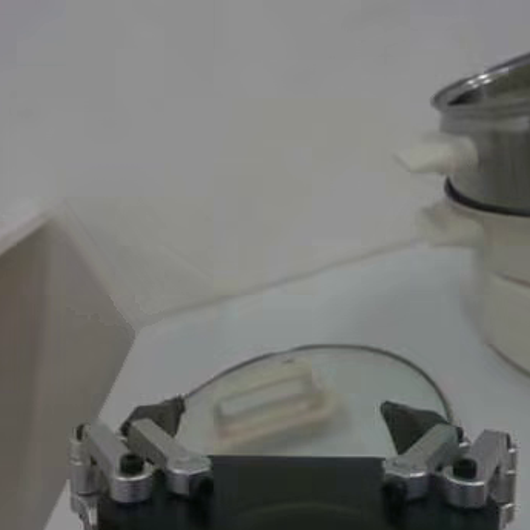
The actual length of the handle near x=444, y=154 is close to 5.4 cm.
